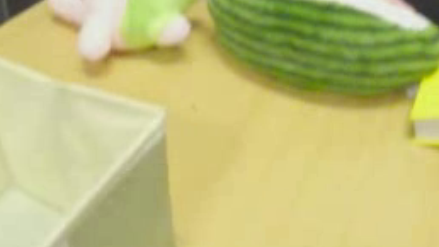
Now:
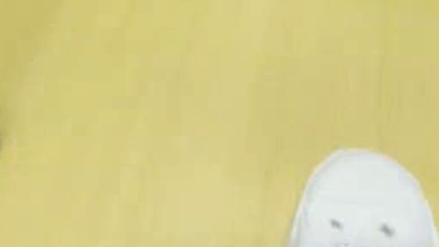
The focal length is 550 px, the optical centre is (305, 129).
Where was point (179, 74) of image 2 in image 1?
[343, 244]
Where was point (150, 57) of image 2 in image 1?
[318, 224]
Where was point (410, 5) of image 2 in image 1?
out of view
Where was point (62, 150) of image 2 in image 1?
out of view
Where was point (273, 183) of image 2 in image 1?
out of view
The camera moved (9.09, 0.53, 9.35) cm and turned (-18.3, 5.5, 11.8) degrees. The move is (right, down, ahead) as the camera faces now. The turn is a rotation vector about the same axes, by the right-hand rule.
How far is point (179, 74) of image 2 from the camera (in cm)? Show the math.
Match in image 1: (343, 244)
Lens distortion: too large to triangulate
Depth ≈ 41.6 cm
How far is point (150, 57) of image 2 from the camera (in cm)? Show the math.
Match in image 1: (318, 224)
Lens distortion: too large to triangulate
Depth ≈ 42.6 cm
